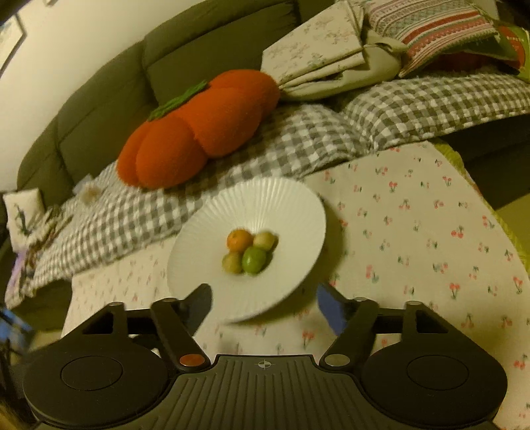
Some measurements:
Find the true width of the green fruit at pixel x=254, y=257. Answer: 2.7 centimeters
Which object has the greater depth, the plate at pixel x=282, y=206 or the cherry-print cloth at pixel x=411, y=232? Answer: the plate
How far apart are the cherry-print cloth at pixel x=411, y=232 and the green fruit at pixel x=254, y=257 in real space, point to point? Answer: 18.2 centimeters
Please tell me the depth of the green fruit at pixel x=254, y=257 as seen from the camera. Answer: 28.4 centimeters
